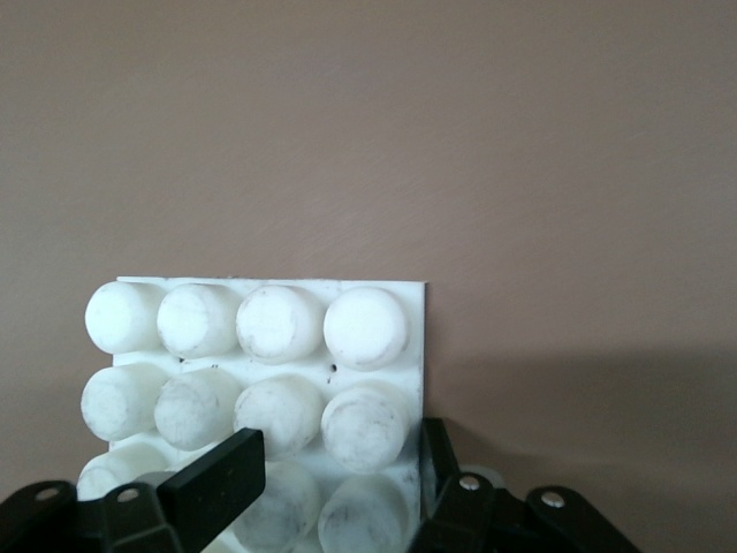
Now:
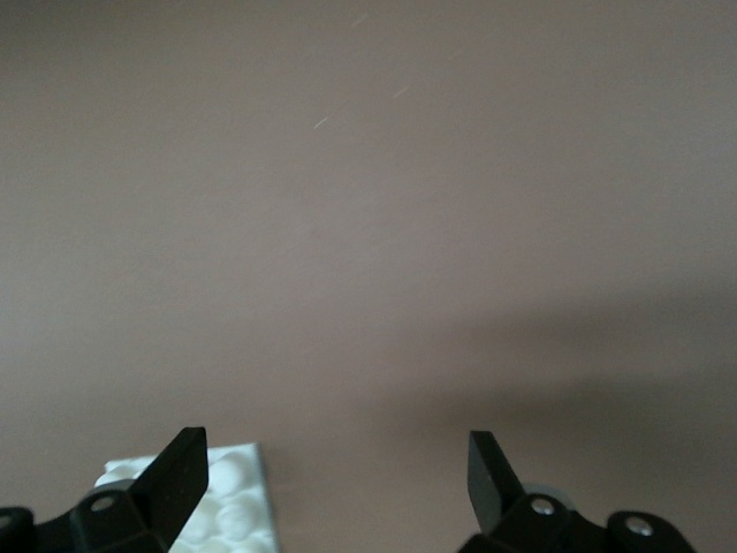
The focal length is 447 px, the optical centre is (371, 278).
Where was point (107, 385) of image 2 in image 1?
out of view
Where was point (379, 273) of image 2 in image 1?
[222, 152]
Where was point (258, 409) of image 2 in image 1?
[28, 358]
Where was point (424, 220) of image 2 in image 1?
[299, 68]
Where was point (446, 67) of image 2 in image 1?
out of view
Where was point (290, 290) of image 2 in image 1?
[96, 176]
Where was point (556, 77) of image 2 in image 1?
out of view
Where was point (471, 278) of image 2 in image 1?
[362, 163]
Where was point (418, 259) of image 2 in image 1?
[282, 130]
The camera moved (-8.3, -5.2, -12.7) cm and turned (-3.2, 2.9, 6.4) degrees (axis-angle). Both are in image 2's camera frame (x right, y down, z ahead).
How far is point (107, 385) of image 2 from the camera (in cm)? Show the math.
Match in image 1: out of view, so can't triangulate
Depth by eye ≈ 35.5 cm
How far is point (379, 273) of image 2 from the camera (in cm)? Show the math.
Match in image 1: (222, 152)
Lens distortion: small
With the camera's turn undone = (222, 152) rotated by (3.2, -2.9, -6.4) degrees = (179, 141)
Disparity in x = 179 - 379 = -200 px
Pixels from centre = 179 - 371 = -192 px
Depth = (focal length · move right - pixels from centre · move ahead) / disparity = (447 · (-8.3) - (-192) · (-12.7)) / (-200) = (-3710.1 - 2438.4) / (-200) = -6148.5 / (-200) = 30.7 cm
